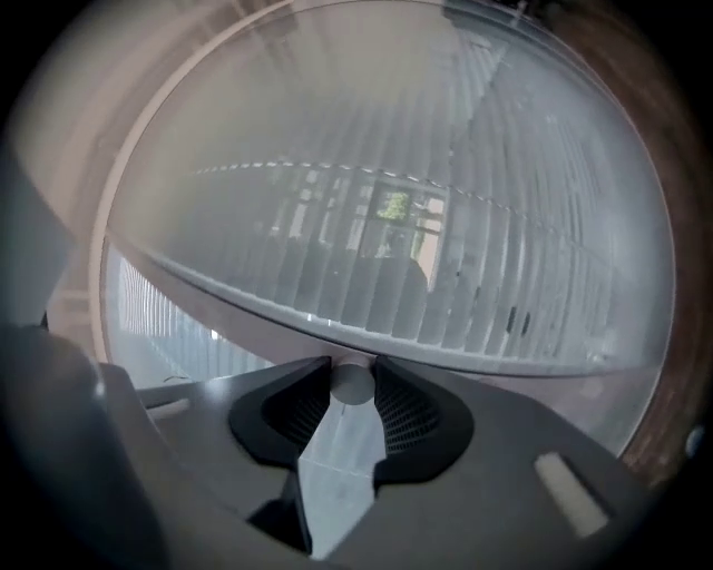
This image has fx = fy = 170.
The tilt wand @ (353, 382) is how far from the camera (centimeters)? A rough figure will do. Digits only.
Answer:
10
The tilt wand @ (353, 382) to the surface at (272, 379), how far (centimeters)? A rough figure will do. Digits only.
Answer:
6
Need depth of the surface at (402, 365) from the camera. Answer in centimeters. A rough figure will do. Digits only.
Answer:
8
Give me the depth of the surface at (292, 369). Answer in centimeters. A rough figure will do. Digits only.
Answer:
8
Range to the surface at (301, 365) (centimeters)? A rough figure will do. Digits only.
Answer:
8
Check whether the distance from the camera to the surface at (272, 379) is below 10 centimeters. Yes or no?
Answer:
Yes
